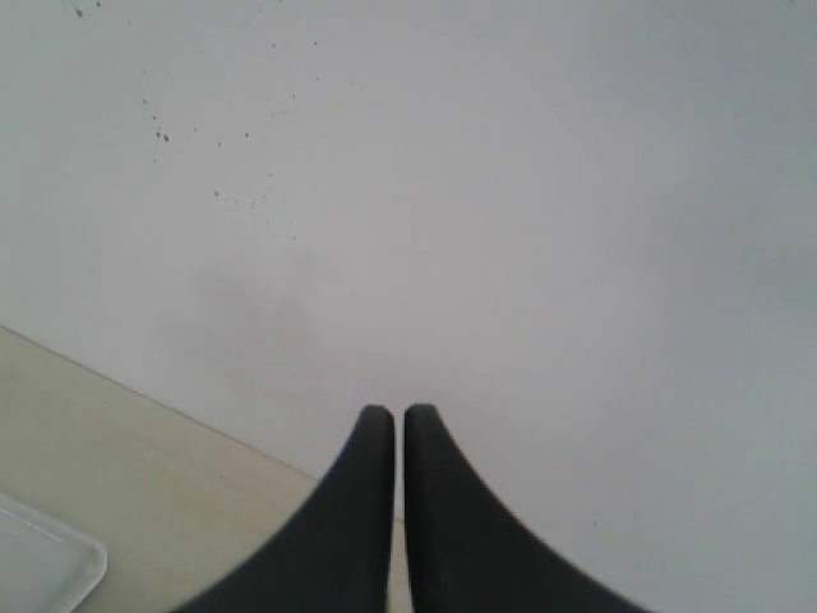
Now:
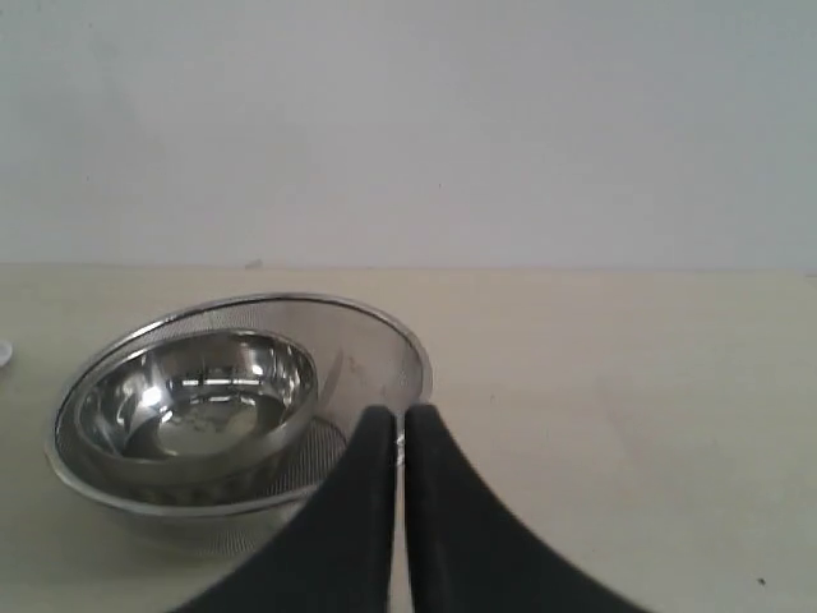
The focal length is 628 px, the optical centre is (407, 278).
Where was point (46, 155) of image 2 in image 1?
[213, 334]
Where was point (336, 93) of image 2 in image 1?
[508, 399]
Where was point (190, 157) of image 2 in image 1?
[341, 390]
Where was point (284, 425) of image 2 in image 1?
out of view
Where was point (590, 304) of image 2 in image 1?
out of view
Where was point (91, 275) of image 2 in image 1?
[213, 454]
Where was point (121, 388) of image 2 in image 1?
out of view
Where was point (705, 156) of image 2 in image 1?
out of view
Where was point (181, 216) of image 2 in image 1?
[314, 434]
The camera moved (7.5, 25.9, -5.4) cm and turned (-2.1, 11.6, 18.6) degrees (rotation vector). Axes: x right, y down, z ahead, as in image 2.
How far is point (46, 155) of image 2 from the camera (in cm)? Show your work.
Match in image 1: (213, 334)
Lens distortion: small
Corrected for the turn = (213, 334) rotated by (2.1, -11.6, -18.6) degrees = (94, 400)
Shift in y = 400 - 155 = 245 px
Pixels from centre = 400 - 278 = 122 px
Depth = (focal length * move down - pixels from centre * move ahead) / shift = (628 * 25.9 - 122 * (-5.4)) / 245 = (16265.2 - (-658.8)) / 245 = 16924 / 245 = 69.1 cm
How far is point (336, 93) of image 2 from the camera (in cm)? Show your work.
Match in image 1: (508, 399)
Lens distortion: small
Corrected for the turn = (508, 399) rotated by (2.1, -11.6, -18.6) degrees = (411, 356)
Shift in y = 356 - 93 = 263 px
Pixels from centre = 356 - 278 = 78 px
Depth = (focal length * move down - pixels from centre * move ahead) / shift = (628 * 25.9 - 78 * (-5.4)) / 263 = (16265.2 - (-421.2)) / 263 = 16686.4 / 263 = 63.4 cm
